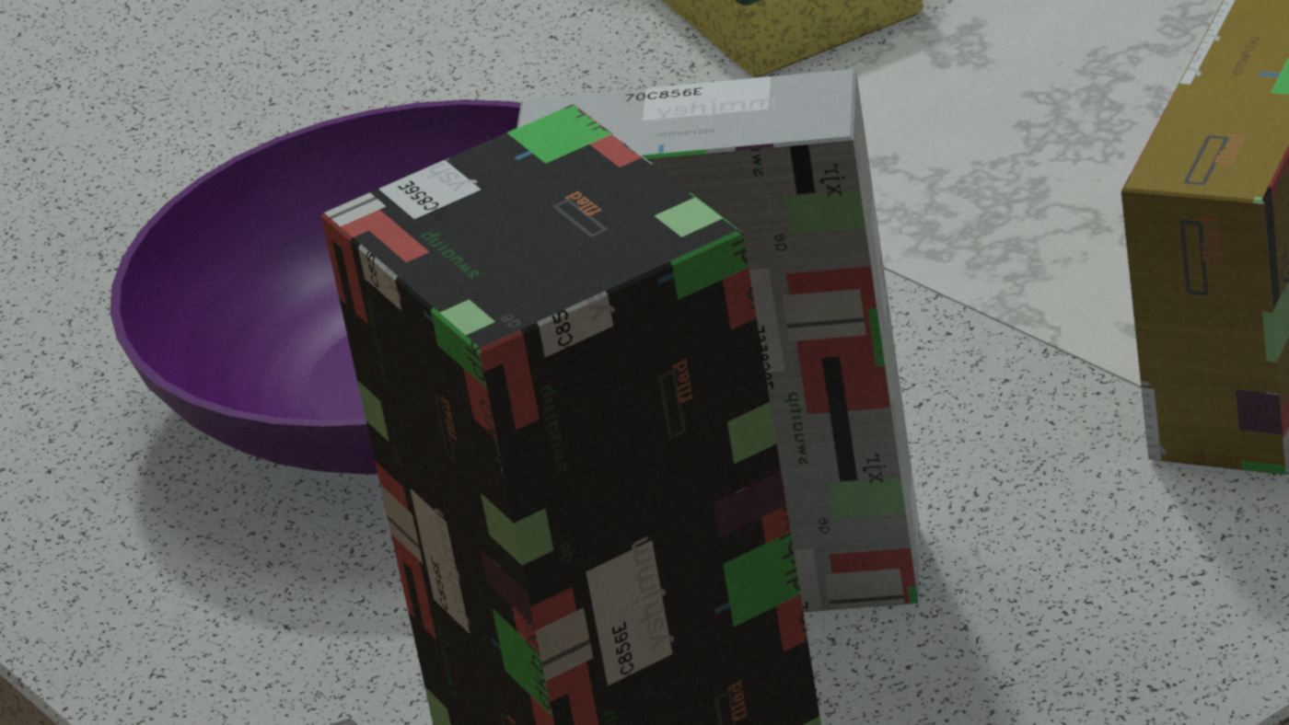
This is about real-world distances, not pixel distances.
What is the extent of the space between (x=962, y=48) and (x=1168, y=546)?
288mm

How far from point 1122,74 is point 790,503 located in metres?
0.29

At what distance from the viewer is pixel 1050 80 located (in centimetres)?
150.6

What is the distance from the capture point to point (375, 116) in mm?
1459

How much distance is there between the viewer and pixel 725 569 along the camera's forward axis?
109.4 cm

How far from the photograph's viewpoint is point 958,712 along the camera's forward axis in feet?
4.09

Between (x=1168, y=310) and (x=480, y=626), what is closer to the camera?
(x=480, y=626)

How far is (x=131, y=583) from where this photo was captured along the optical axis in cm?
135.0

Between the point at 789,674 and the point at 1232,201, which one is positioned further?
the point at 1232,201

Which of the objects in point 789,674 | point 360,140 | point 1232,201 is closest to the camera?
point 789,674

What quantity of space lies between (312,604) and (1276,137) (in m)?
0.31

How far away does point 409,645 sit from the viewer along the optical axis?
1.31 m

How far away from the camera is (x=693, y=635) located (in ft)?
3.60

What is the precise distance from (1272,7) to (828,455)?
0.20 m

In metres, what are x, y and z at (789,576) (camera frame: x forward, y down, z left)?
(1.105, 0.052, -0.035)

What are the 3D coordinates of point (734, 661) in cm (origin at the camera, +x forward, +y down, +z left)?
(110.8, 7.2, -2.2)

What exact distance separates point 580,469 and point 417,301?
0.178 ft

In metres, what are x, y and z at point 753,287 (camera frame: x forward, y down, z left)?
(1.229, -0.020, -0.029)

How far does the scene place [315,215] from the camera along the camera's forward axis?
4.785ft

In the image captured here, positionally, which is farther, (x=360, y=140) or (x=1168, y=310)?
(x=360, y=140)

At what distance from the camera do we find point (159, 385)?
4.424ft

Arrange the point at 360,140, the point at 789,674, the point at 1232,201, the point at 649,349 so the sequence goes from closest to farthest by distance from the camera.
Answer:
the point at 649,349 < the point at 789,674 < the point at 1232,201 < the point at 360,140

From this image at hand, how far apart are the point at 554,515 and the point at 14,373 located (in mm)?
435
